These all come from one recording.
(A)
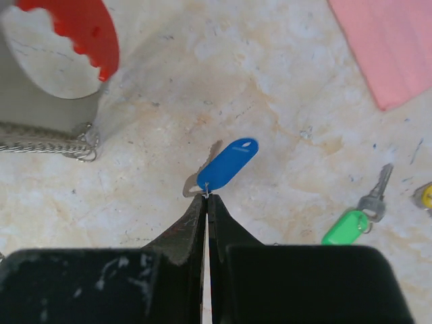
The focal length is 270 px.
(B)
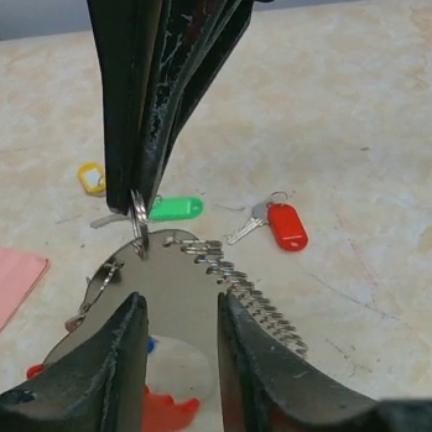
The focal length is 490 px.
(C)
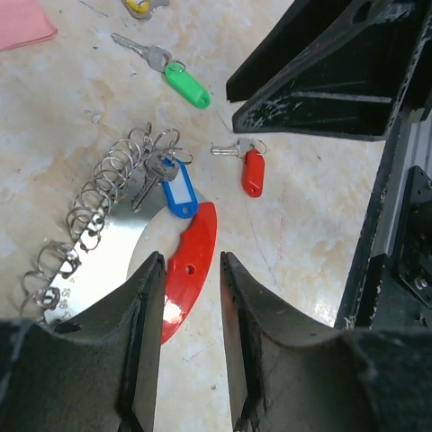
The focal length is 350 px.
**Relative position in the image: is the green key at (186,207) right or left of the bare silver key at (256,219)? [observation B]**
left

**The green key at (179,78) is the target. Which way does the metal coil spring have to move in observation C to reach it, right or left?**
right

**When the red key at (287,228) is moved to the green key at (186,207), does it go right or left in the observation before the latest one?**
left

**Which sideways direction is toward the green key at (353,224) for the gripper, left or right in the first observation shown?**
right

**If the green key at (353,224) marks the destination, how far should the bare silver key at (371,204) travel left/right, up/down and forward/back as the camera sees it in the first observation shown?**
1.8 cm left, 1.7 cm down, 0.3 cm back

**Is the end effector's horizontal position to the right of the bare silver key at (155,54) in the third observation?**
yep

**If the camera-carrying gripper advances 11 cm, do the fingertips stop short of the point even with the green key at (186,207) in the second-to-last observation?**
yep

